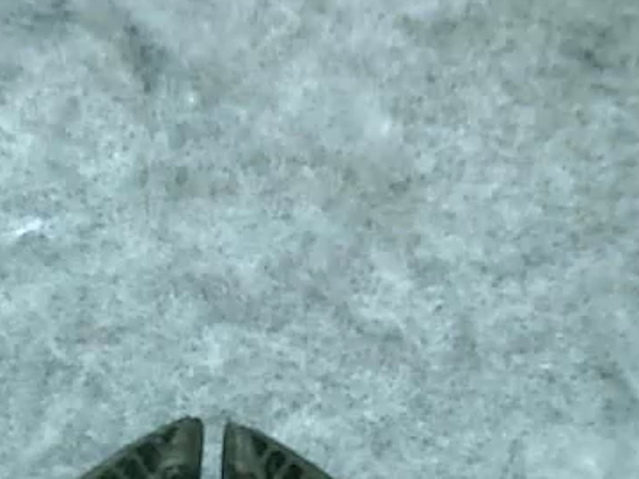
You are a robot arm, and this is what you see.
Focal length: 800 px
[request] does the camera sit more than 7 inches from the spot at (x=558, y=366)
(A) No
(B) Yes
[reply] (A)
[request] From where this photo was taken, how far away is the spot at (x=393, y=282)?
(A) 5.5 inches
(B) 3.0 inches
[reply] (A)
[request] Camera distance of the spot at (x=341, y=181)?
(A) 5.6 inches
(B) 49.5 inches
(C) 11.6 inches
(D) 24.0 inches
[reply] (A)
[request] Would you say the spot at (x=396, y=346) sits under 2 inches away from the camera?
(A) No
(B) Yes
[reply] (A)
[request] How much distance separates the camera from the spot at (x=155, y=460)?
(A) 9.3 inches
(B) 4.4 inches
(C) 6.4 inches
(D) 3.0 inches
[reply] (B)
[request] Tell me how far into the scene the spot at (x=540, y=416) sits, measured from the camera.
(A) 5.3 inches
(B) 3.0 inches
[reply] (A)
